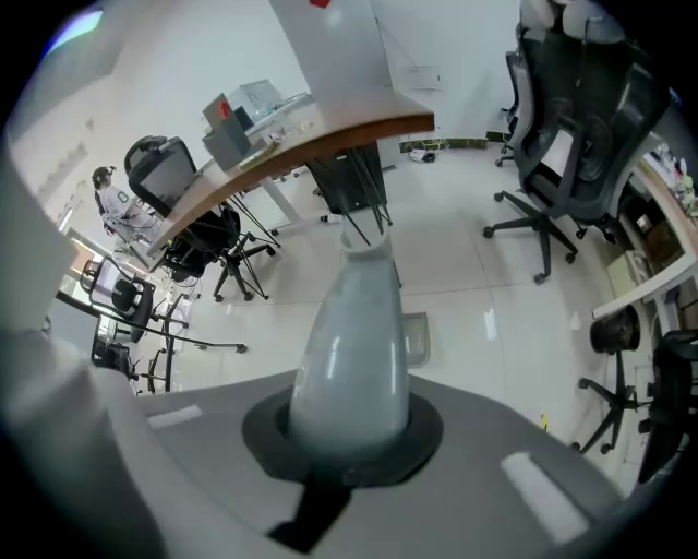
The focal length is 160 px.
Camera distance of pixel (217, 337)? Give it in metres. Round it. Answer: 1.03 metres
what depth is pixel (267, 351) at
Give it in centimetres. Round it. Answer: 88 centimetres
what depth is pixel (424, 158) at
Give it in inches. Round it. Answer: 49 inches
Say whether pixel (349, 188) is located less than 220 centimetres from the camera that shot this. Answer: yes
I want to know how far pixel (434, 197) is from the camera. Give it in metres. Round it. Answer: 1.05 metres
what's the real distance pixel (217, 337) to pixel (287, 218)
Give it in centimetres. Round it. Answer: 112 centimetres
